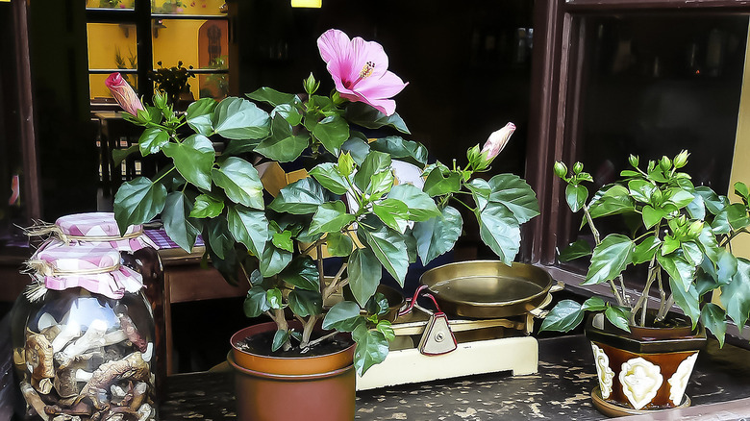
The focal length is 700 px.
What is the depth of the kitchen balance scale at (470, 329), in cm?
129.5
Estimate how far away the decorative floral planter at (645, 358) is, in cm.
113.2
